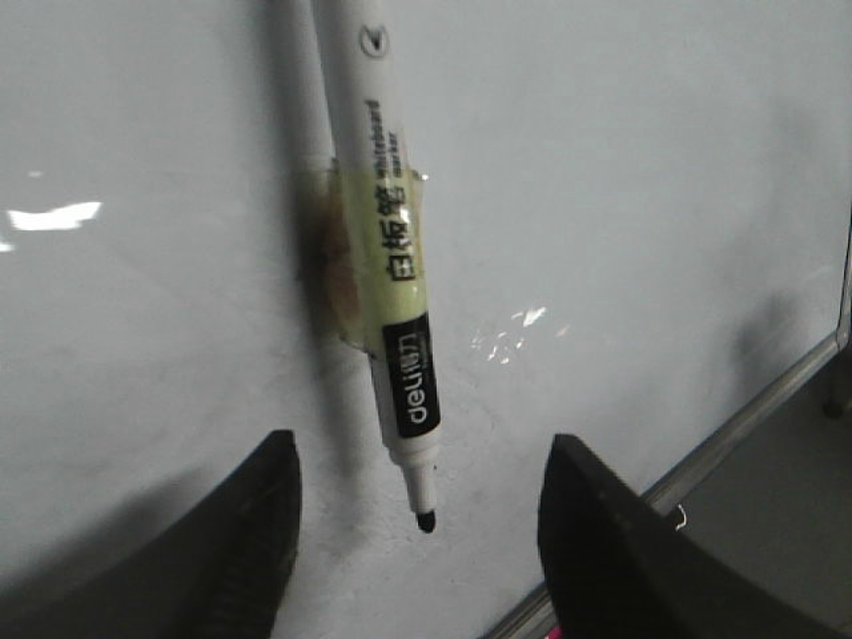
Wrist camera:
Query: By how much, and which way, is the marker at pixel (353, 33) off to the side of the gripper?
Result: left 1.2 centimeters
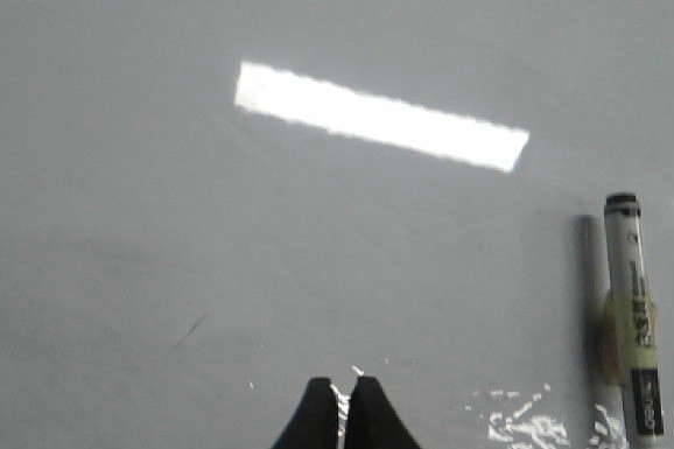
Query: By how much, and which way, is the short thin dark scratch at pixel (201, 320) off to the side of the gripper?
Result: left 5.3 centimeters
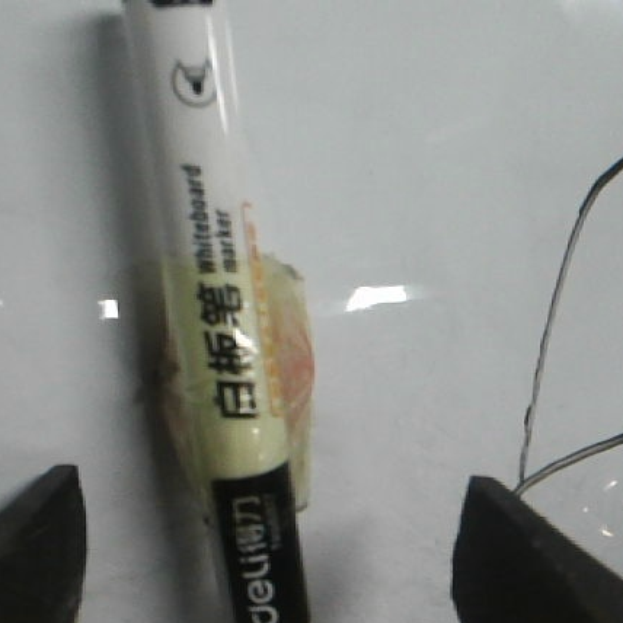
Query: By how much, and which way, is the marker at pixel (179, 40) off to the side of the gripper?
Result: left 1.3 centimeters
